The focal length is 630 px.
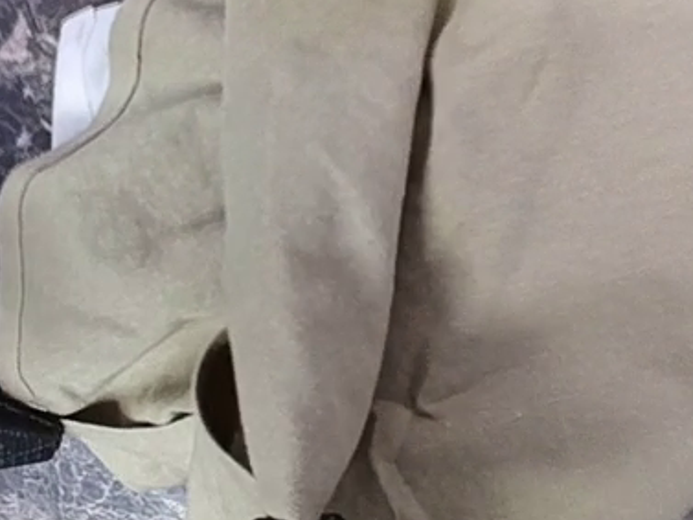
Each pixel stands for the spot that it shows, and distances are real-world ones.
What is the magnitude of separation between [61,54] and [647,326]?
0.509 feet

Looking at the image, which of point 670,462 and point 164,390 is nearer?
point 670,462

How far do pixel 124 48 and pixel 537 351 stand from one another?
0.117m

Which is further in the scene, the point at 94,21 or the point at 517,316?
the point at 94,21

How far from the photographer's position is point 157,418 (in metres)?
0.143

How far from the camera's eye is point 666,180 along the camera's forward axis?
11.1 cm

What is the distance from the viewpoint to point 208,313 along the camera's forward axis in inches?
5.11

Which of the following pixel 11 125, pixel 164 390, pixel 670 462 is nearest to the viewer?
pixel 670 462

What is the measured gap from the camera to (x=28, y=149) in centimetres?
15.9

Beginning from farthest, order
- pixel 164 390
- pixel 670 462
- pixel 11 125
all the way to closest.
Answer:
1. pixel 11 125
2. pixel 164 390
3. pixel 670 462

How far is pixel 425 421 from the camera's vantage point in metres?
0.115

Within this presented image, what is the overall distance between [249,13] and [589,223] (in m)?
0.082

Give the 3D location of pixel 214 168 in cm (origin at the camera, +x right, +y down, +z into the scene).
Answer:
(-2.8, -1.9, 13.0)

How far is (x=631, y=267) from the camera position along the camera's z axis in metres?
0.114

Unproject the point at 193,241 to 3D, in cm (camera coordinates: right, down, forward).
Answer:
(-3.2, -0.4, 12.8)

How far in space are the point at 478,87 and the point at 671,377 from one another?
2.70 inches

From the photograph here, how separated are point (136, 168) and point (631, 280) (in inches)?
4.07

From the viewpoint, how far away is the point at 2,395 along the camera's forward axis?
13.7 cm

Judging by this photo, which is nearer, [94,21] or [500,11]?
[500,11]

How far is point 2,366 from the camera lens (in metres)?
0.137

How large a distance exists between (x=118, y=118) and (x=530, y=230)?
96 mm

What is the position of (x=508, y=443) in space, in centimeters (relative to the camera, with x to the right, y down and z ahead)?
(3.1, 3.4, 11.2)

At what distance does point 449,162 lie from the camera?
0.118 meters
